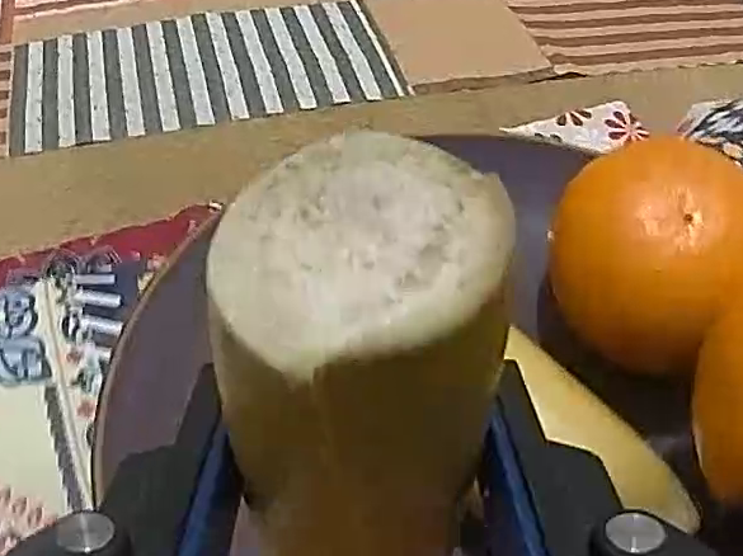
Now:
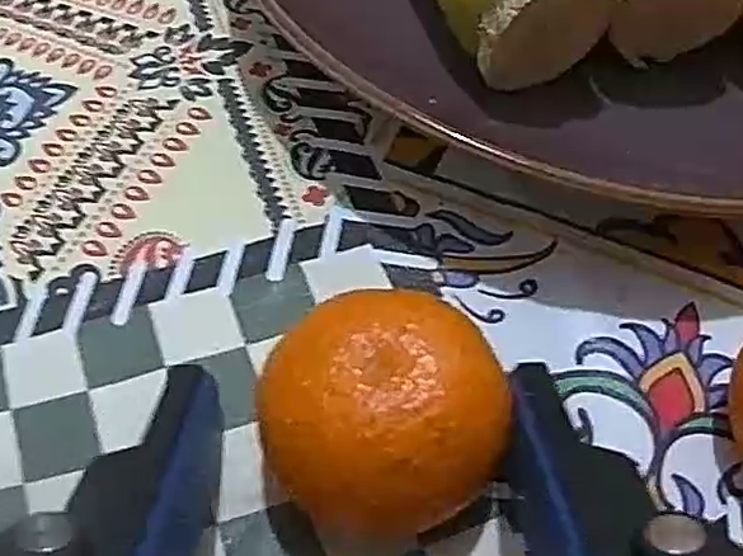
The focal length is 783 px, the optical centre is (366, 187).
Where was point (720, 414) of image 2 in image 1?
out of view
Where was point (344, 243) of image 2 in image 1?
out of view
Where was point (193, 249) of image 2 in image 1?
out of view
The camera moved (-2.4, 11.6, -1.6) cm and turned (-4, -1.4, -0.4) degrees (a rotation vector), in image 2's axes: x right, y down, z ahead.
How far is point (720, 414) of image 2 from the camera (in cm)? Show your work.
In image 1: out of view, so can't triangulate
Depth by eye ≈ 13.3 cm
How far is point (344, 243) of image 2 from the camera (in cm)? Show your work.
In image 1: out of view, so can't triangulate
Depth by eye ≈ 15.4 cm
